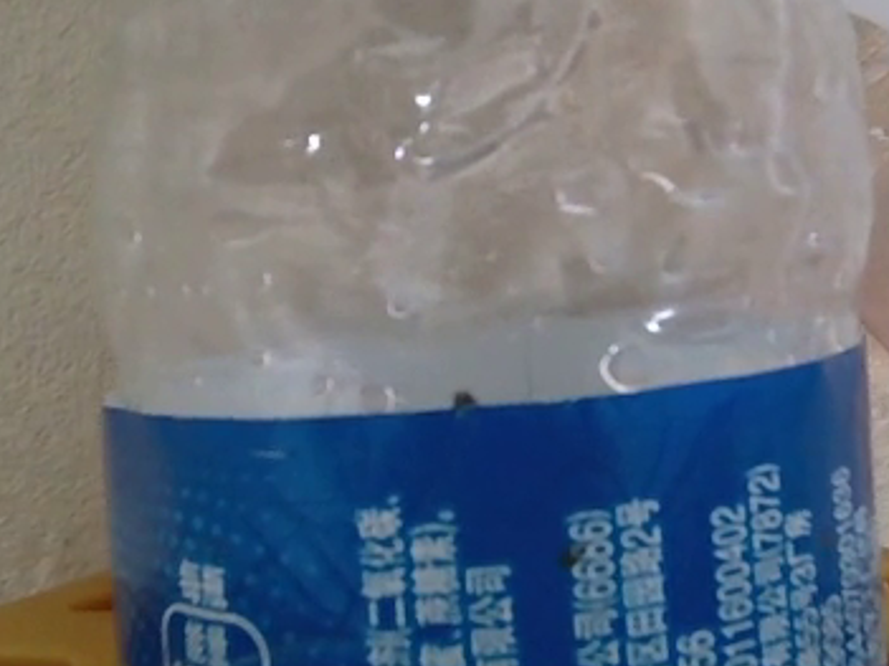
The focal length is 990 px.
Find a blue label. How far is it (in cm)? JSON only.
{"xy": [558, 619], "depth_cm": 5.3}
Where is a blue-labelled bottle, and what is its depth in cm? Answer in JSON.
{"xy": [485, 188], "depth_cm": 6.1}
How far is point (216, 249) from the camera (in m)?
0.06
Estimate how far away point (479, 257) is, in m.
0.06
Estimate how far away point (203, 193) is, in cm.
6.6
